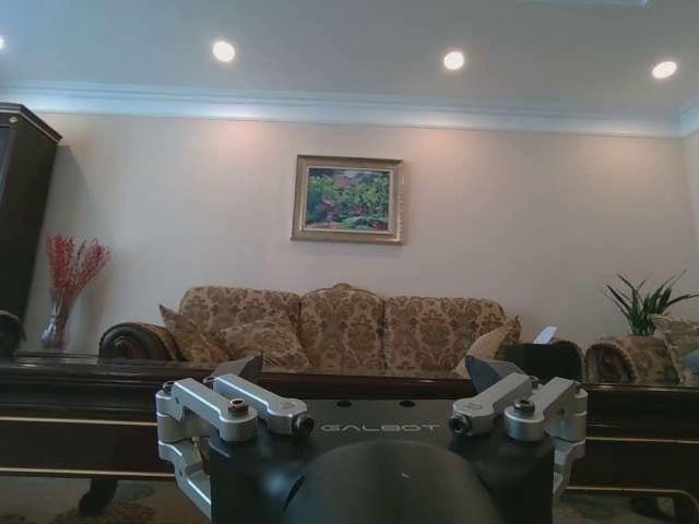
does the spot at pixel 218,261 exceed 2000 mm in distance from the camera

yes

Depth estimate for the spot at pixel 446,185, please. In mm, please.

I'd estimate 3209 mm.

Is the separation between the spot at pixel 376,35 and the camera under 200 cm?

no

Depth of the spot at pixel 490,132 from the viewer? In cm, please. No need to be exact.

Estimated at 331 cm.

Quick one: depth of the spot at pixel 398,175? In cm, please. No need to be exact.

Close to 320 cm.

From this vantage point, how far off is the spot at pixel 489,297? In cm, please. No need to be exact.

303 cm, roughly.

